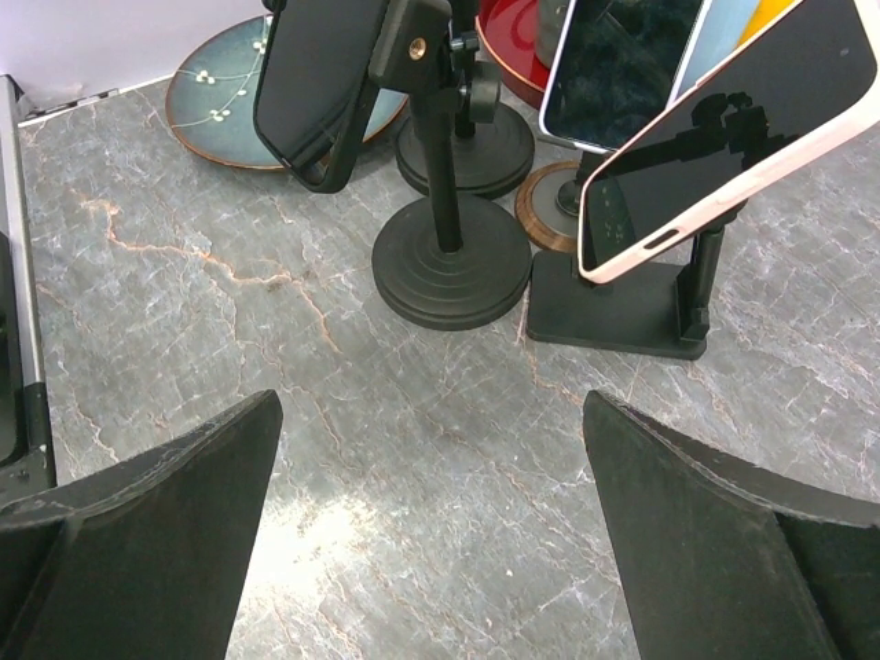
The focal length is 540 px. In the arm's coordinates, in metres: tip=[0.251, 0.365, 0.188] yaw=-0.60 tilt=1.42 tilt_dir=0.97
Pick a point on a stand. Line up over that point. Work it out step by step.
Stand: at (492, 151)
Spot straight below the gripper: (438, 535)
Offset right in the image ≈ 0.046 m
Offset up in the image ≈ 0.278 m
Image right, in the arm's axes = (cos(yaw), sin(yaw)) = (cos(-0.60), sin(-0.60)) = (0.825, -0.565)
Image up, in the arm's axes = (-sin(yaw), cos(yaw)) = (0.565, 0.825)
Move = offset right × image right + offset up × image up = 0.046 × (0.825, -0.565) + 0.278 × (0.565, 0.825) = (0.195, 0.203) m
Goal = tip + move = (0.251, 0.365) + (0.195, 0.203) = (0.446, 0.568) m
Distance to move = √(0.195² + 0.203²) = 0.281 m
Lined up already (within 0.02 m)? 0.281 ≥ 0.02, so no
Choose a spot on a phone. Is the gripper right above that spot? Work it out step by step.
Phone: at (795, 92)
Spot straight below the gripper: (438, 535)
Offset right in the image ≈ 0.141 m
Offset up in the image ≈ 0.122 m
Image right, in the arm's axes = (cos(yaw), sin(yaw)) = (cos(-0.60), sin(-0.60)) = (0.825, -0.565)
Image up, in the arm's axes = (-sin(yaw), cos(yaw)) = (0.565, 0.825)
Move = offset right × image right + offset up × image up = 0.141 × (0.825, -0.565) + 0.122 × (0.565, 0.825) = (0.185, 0.021) m
Goal = tip + move = (0.251, 0.365) + (0.185, 0.021) = (0.436, 0.386) m
Distance to move = √(0.185² + 0.021²) = 0.186 m
Lined up (within 0.02 m)? 0.186 ≥ 0.02, so no
